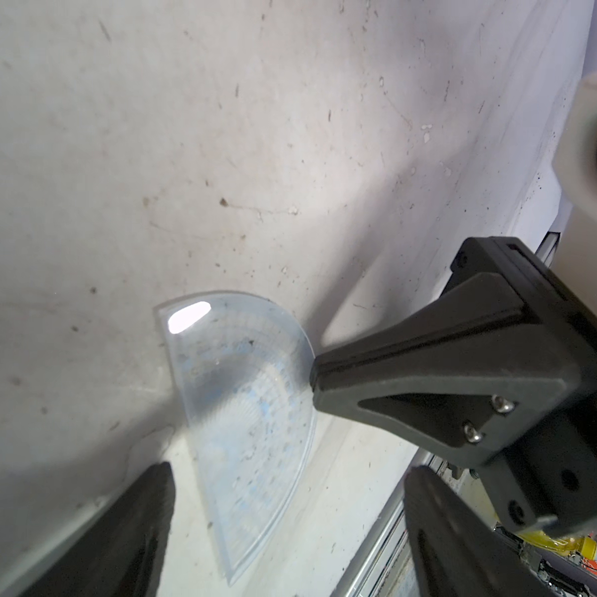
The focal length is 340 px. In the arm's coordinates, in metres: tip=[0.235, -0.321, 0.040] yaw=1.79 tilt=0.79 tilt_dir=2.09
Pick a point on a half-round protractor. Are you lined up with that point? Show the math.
Half-round protractor: at (246, 414)
Spot straight below the gripper: (234, 436)
Offset right in the image ≈ 0.005 m
Offset up in the image ≈ 0.006 m
Image right, in the arm's axes = (cos(yaw), sin(yaw)) = (cos(1.79), sin(1.79)) = (-0.217, 0.976)
Image up, in the arm's axes = (-sin(yaw), cos(yaw)) = (-0.976, -0.217)
Move = offset right × image right + offset up × image up = 0.005 × (-0.217, 0.976) + 0.006 × (-0.976, -0.217) = (-0.007, 0.004) m
Goal = tip + move = (0.235, -0.321) + (-0.007, 0.004) = (0.228, -0.317) m
Distance to move = √((-0.007)² + 0.004²) = 0.008 m
Lined up (within 0.02 m)? 0.008 < 0.02, so yes
